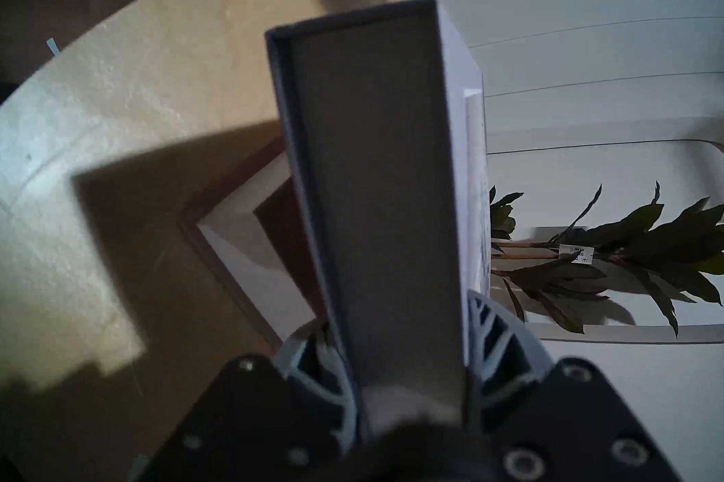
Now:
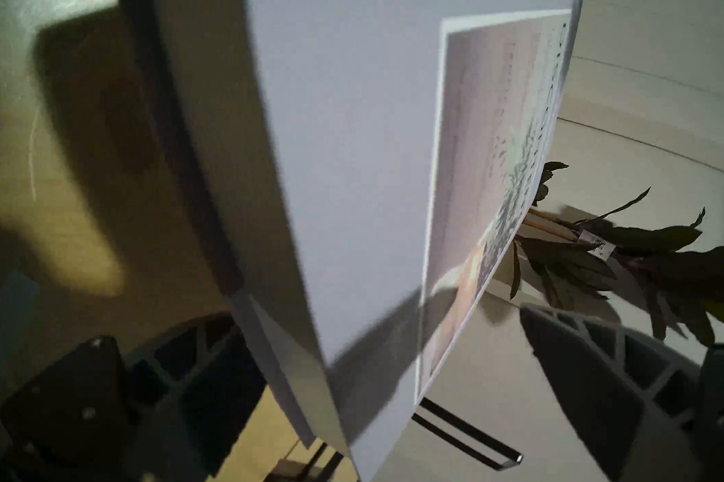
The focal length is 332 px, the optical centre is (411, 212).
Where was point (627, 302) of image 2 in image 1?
[626, 293]
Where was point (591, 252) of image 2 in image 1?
[575, 261]
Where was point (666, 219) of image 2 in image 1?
[628, 205]
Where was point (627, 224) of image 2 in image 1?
[596, 224]
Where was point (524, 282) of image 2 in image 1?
[527, 312]
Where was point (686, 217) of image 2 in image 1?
[645, 195]
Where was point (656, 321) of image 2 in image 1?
[659, 299]
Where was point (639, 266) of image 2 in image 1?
[621, 256]
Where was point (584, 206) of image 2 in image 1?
[552, 222]
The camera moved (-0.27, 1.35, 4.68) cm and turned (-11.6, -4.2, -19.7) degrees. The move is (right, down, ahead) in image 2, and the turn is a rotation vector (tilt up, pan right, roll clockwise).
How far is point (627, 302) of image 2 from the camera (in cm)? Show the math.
In image 1: (626, 293)
Lens distortion: too large to triangulate
Depth by eye: about 123.6 cm
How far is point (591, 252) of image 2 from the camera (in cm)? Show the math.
In image 1: (575, 261)
Lens distortion: small
Without the rotation = (575, 261) rotated by (11.6, 4.2, 19.7) degrees = (586, 252)
Shift in x = 586 - 591 = -5 px, too small to triangulate
Depth by eye: about 119.2 cm
